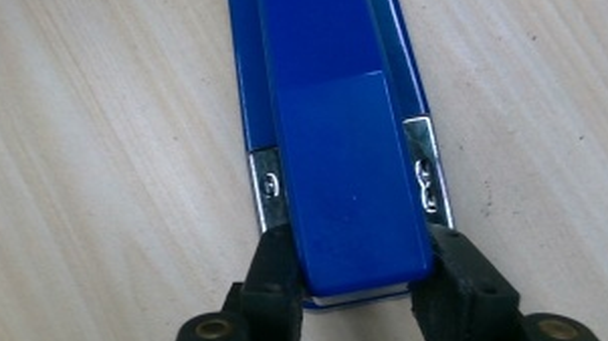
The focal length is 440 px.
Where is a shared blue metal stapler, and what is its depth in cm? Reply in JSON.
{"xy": [346, 172], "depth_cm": 8.4}
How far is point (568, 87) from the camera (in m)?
0.137
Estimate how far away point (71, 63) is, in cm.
15.1
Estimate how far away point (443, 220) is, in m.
0.119
